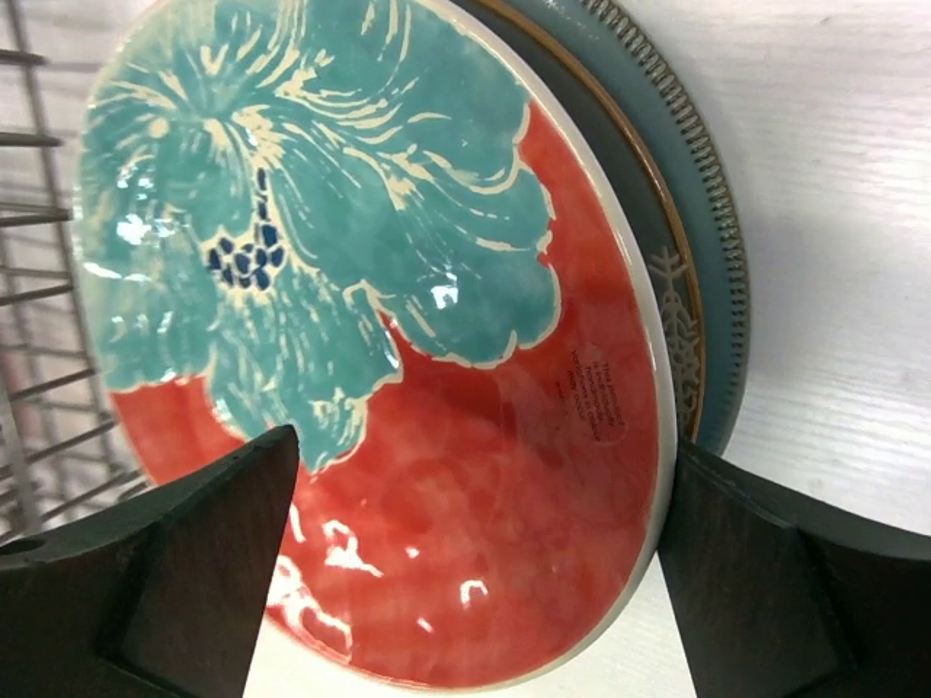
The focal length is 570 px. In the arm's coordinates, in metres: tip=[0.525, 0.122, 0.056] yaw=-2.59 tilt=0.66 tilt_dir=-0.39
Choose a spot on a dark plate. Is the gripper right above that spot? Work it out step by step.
Dark plate: at (713, 247)
Spot straight below the gripper: (481, 426)
Gap right in the image ≈ 0.053 m
Gap up in the image ≈ 0.050 m
Image right, in the arm's axes = (cos(yaw), sin(yaw)) = (cos(-2.59), sin(-2.59)) = (-0.852, -0.524)
Image up, in the arm's axes = (-sin(yaw), cos(yaw)) = (0.524, -0.852)
Move = gap right * image right + gap up * image up = 0.053 * (-0.852, -0.524) + 0.050 * (0.524, -0.852) = (-0.019, -0.070) m
New position = tip + move = (0.525, 0.122) + (-0.019, -0.070) = (0.506, 0.052) m
Length of the move = sqrt((-0.019)^2 + (-0.070)^2) = 0.073 m
Lined up (within 0.02 m)? 0.073 >= 0.02, so no
